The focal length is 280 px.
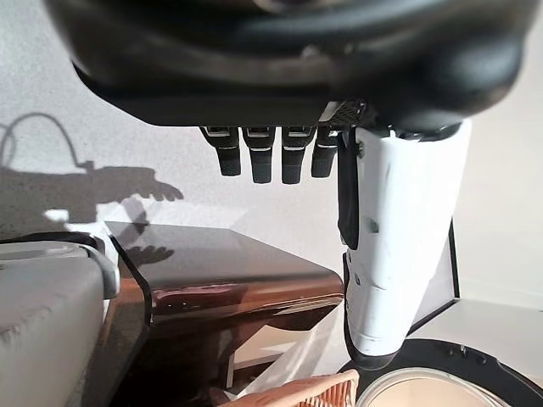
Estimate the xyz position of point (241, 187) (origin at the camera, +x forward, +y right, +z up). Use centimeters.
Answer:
(57.6, -7.9, 2.3)

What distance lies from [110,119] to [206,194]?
0.20 meters

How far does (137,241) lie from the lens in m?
0.36

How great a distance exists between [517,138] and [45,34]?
4.689 ft

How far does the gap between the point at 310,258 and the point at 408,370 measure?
333 mm

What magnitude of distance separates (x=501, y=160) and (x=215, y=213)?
1.18 metres

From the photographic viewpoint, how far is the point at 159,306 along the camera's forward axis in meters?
0.21

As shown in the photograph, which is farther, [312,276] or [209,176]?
[209,176]

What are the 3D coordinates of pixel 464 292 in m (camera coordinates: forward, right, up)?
(1.212, 0.819, -0.412)

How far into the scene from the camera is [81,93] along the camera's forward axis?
1.412 ft

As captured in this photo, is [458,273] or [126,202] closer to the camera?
[126,202]

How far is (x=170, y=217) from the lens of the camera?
0.50m

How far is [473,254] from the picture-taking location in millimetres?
1183

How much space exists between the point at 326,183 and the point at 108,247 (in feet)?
1.67

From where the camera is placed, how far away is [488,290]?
1141 millimetres

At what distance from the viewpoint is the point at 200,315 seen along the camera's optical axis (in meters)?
0.23

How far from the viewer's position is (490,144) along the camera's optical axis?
112.7 centimetres

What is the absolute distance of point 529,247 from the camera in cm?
103.5

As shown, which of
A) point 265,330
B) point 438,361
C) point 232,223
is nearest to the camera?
point 265,330

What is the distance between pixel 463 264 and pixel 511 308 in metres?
0.25

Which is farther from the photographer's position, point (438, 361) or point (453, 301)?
point (453, 301)

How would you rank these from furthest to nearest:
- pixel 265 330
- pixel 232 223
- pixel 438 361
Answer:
pixel 232 223
pixel 438 361
pixel 265 330

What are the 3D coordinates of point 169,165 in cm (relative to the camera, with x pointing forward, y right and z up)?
(49.4, -19.8, 6.0)
